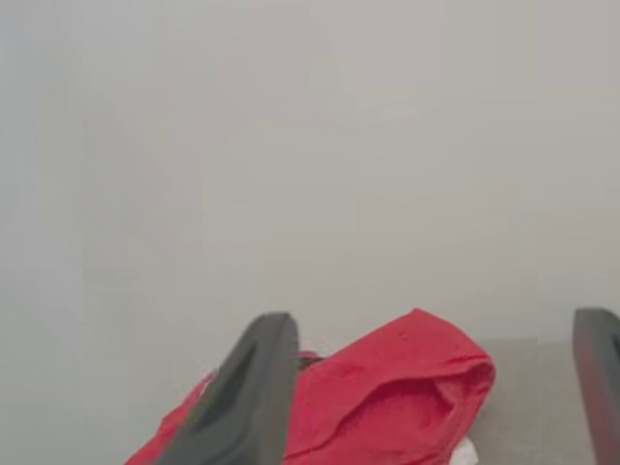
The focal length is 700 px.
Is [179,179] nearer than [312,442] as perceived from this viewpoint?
No

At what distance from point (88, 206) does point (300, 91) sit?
0.325 metres

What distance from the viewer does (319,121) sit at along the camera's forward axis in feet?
2.417

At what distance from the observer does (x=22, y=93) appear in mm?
876

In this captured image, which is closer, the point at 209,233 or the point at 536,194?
the point at 536,194

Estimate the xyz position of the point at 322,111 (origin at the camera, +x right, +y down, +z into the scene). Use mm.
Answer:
(13, -125, 731)

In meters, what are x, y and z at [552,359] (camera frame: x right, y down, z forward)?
(0.177, 0.094, 0.496)

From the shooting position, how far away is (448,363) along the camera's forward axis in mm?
406

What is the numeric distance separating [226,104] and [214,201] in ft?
0.385

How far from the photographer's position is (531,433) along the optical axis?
41.6 centimetres

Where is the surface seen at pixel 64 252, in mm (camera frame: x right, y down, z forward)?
(-296, 24, 929)

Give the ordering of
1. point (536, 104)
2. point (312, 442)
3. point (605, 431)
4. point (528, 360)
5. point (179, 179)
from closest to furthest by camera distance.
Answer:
point (605, 431) → point (312, 442) → point (528, 360) → point (536, 104) → point (179, 179)

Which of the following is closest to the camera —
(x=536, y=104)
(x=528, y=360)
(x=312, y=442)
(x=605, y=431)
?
(x=605, y=431)

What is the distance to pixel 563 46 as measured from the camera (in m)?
0.614

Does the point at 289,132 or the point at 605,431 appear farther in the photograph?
the point at 289,132

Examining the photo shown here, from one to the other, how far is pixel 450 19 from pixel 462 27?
15 mm

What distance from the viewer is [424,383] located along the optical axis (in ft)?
1.325

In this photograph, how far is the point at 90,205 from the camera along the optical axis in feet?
2.958

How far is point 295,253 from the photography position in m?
0.814

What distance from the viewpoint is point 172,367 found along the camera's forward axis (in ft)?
3.111

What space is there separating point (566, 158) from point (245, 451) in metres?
0.633

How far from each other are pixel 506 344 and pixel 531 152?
218mm

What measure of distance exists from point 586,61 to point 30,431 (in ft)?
2.404
